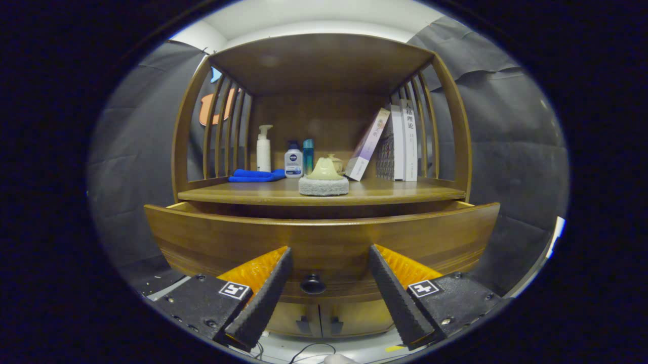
Prompt: Where in the image can you see the soft blue cloth?
Response: (255,175)

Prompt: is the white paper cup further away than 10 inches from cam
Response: white paper cup not visible

Prompt: Which is the closer of the two, the spot at pixel (294,142) or the spot at pixel (274,263)?
Response: the spot at pixel (274,263)

